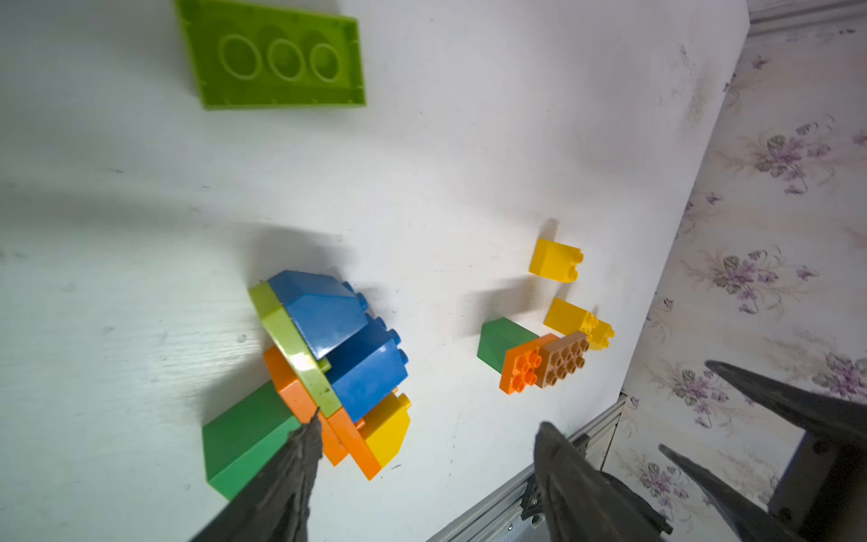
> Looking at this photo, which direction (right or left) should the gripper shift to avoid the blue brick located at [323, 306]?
Right.
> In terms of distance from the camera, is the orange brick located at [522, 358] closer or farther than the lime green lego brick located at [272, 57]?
Farther.
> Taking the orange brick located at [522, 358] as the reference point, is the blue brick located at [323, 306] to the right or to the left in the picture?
Left.
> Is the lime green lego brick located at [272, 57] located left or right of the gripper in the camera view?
Left.
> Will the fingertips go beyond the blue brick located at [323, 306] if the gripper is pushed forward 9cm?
Yes.
